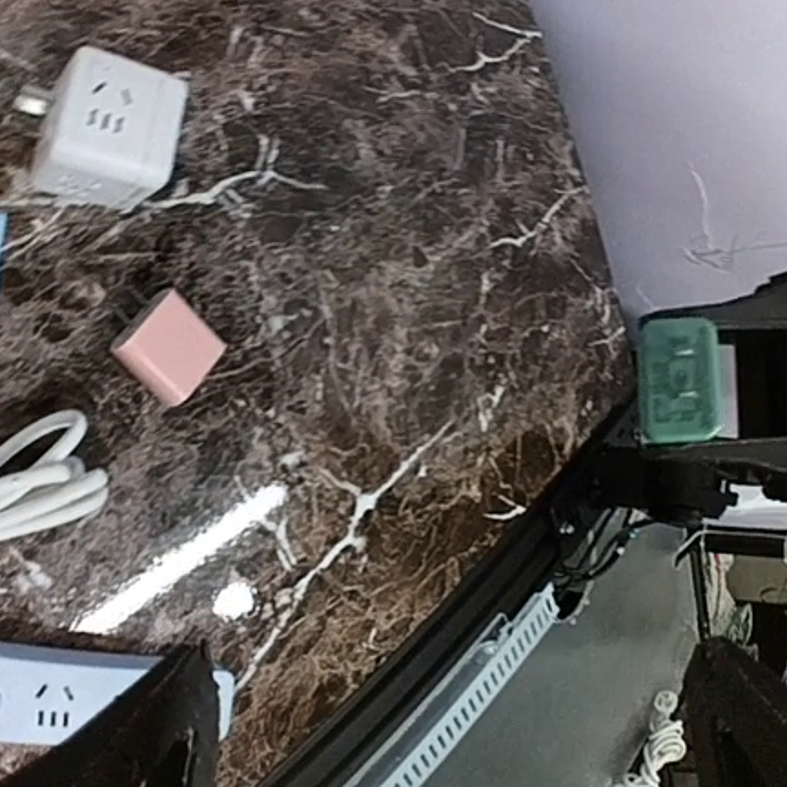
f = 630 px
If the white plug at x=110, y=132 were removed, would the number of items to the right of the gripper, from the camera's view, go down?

no

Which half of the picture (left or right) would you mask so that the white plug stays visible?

right

